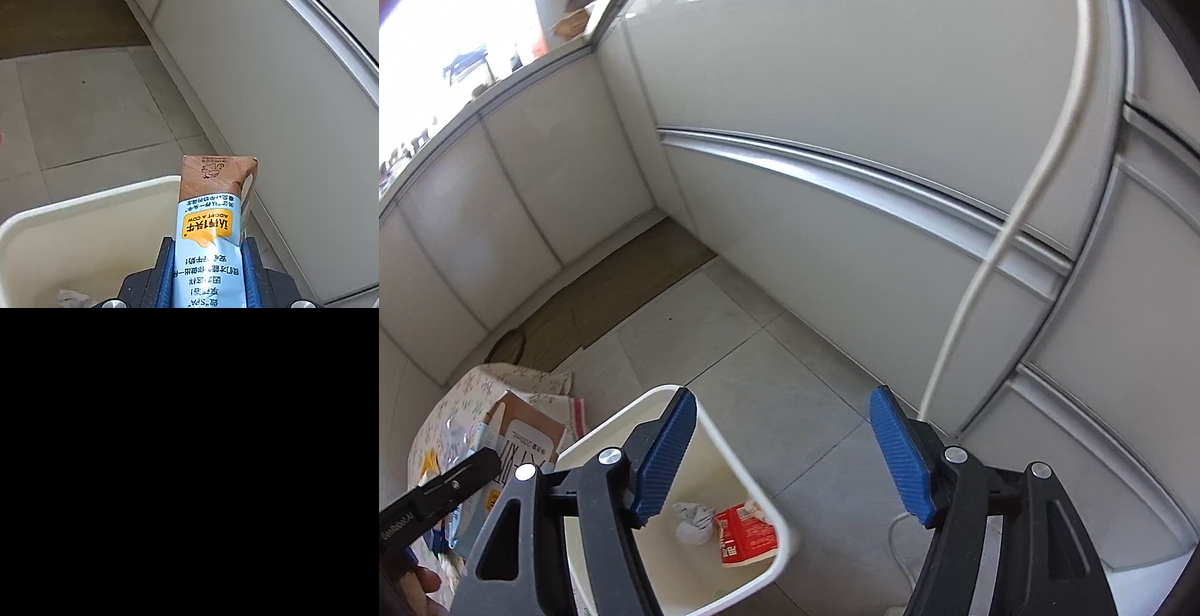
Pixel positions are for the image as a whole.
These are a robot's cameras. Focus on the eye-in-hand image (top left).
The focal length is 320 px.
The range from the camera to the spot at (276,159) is 20.7 inches.
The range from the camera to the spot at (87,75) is 27.8 inches.
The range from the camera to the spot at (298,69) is 17.8 inches.
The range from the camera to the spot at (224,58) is 22.7 inches.
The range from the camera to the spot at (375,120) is 14.4 inches.
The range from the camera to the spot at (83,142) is 23.8 inches.
